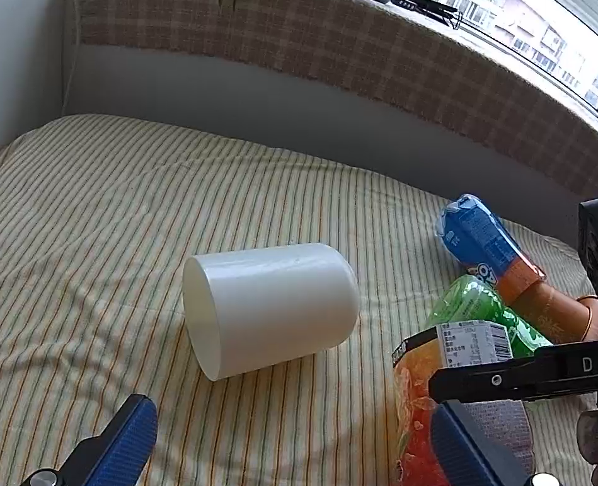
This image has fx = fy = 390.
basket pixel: Can't see any basket.
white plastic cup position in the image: (272, 306)
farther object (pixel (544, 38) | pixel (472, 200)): Pixel (544, 38).
